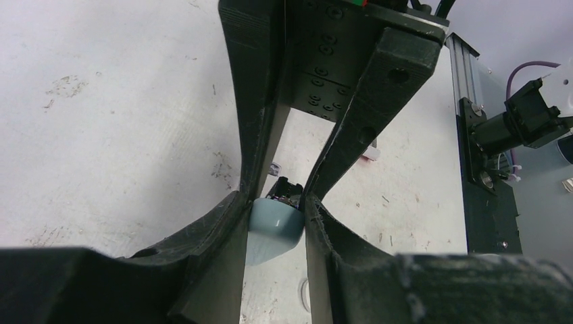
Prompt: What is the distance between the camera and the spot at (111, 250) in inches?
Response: 8.2 inches

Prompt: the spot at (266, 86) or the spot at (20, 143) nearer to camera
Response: the spot at (266, 86)

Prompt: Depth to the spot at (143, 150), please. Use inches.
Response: 9.7 inches

